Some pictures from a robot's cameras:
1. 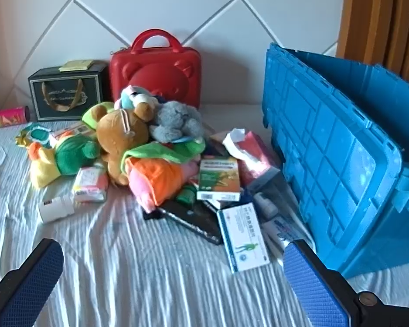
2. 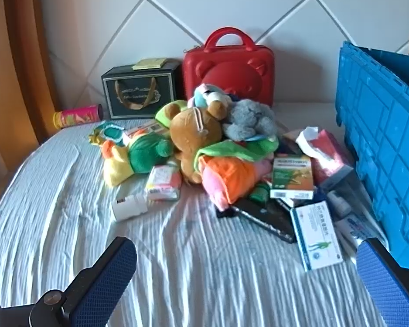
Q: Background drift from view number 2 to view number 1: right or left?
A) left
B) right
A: A) left
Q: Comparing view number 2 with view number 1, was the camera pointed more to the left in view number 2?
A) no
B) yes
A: B) yes
